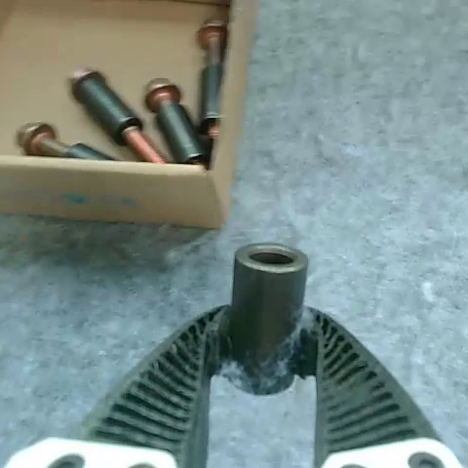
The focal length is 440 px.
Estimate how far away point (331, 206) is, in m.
0.21
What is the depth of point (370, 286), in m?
0.20
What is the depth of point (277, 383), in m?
0.11
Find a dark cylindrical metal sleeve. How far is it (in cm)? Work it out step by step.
Position in the image: (262, 322)
Edges: (253, 392), (274, 244)
Apparent size = sqrt((274 - 253)^2 + (392 - 244)^2) = 149 px
Physical size: about 3.9 cm
Depth = focal length * physical size / apparent size = 440 * 3.9 / 149 = 11.5 cm
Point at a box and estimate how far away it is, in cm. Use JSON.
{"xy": [24, 44], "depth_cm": 25.6}
